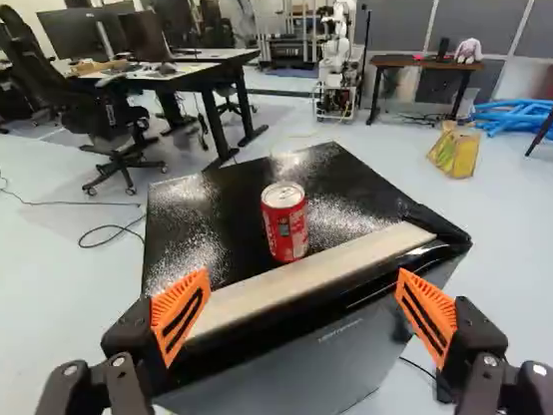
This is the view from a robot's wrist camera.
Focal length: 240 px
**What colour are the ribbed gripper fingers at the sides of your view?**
Orange and black

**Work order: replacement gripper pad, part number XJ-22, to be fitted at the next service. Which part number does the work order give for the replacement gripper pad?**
The part number given is XJ-22.

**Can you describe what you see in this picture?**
I see a drink can standing on a black surface between two gripper fingers, in a room with desks, an office chair and some equipment in the background.

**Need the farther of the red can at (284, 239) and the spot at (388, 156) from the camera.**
The spot at (388, 156).

